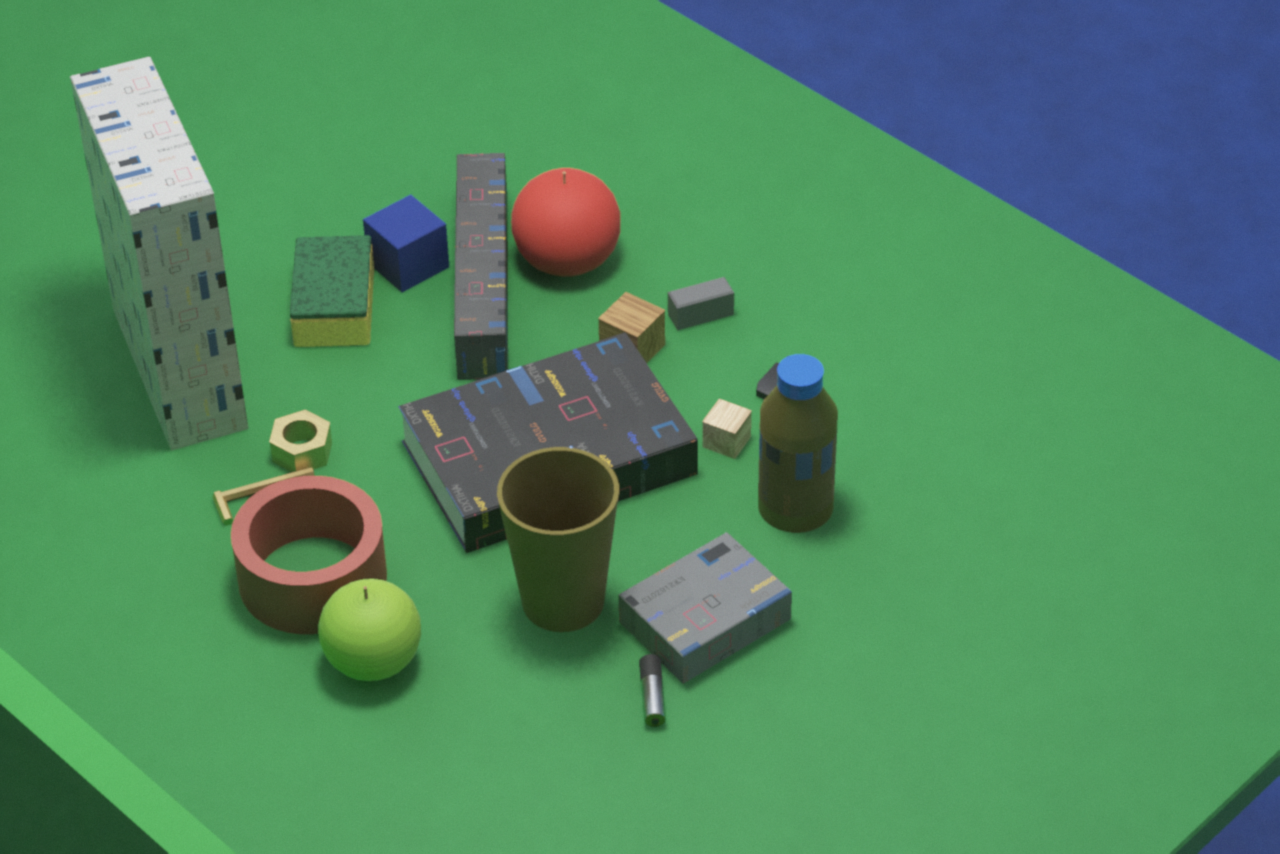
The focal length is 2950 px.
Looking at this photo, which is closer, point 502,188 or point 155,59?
point 502,188

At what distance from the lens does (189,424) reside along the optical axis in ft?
6.746

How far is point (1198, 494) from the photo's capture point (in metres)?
2.025

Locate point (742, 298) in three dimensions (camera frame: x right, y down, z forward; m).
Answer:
(0.075, -0.094, 2.173)

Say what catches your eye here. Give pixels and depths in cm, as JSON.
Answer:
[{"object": "hex key", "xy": [248, 491], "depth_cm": 203.0}, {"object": "block", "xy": [726, 428], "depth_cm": 204.0}]

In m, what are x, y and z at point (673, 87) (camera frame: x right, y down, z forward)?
(0.027, -0.270, 2.352)

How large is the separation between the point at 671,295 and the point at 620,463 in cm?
18.5

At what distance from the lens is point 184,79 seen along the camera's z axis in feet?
7.764

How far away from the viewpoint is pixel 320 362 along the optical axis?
212.9 centimetres

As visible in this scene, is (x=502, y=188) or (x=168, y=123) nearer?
(x=168, y=123)

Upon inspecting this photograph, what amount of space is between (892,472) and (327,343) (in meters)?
0.422

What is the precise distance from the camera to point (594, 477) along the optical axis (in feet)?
6.285

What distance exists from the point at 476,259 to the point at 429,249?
5.1 centimetres

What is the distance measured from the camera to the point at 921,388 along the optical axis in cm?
210.2

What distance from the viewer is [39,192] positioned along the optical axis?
7.443 ft

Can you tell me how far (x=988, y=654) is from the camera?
192.4 centimetres

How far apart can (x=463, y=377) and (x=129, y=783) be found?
2.769 feet

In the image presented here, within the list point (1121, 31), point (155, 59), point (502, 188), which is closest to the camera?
point (502, 188)
